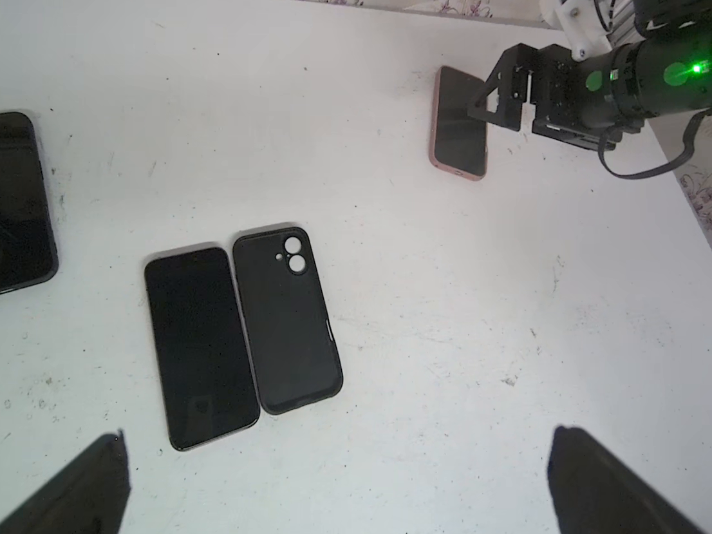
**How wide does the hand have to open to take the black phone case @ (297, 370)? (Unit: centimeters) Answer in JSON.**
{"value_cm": 7.4}

